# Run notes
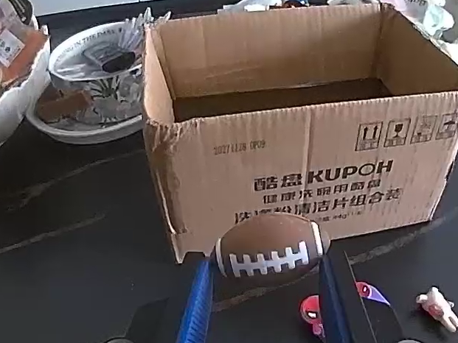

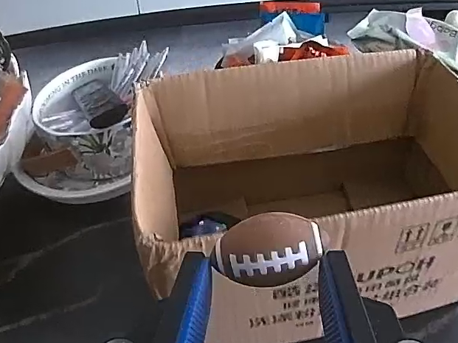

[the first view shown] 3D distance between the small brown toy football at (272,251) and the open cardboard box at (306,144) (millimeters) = 188
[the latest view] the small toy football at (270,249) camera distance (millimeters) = 117
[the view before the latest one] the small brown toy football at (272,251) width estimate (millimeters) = 17
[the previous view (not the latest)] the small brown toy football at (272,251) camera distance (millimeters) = 116
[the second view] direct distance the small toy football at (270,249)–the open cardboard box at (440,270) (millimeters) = 210
